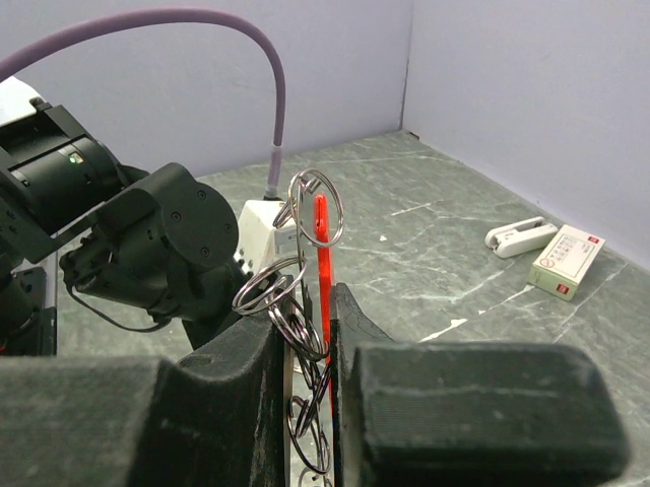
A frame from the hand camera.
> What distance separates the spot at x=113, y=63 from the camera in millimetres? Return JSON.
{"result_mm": 610}
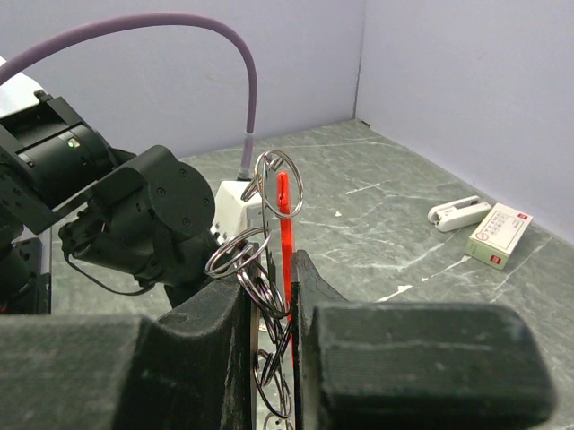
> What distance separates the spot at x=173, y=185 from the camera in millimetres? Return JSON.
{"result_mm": 247}
